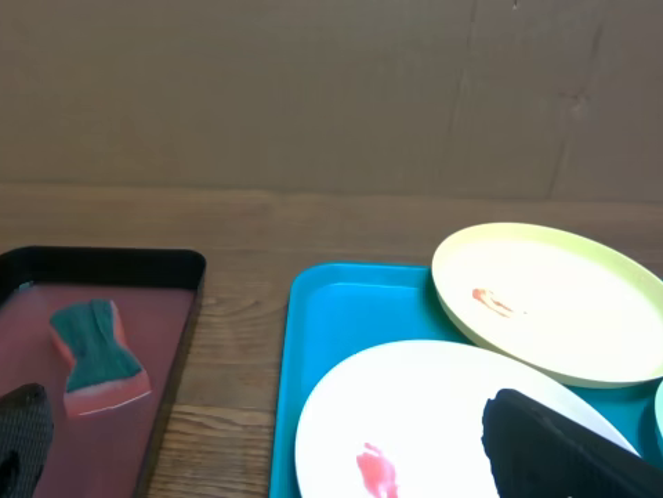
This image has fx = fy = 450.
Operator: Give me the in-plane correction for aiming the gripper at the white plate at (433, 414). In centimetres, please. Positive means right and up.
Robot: (10.6, -15.0)
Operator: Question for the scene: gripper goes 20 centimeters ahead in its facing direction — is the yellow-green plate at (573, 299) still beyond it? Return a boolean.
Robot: True
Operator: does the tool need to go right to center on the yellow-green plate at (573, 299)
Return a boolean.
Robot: True
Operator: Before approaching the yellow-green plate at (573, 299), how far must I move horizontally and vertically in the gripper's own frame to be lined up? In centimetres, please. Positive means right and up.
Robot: (25.9, -13.2)
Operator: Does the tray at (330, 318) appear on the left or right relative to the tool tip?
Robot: right
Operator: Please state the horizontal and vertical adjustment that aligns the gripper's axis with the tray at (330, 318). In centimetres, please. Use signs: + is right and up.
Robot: (5.1, -14.4)
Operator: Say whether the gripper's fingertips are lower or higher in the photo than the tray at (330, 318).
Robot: Lower
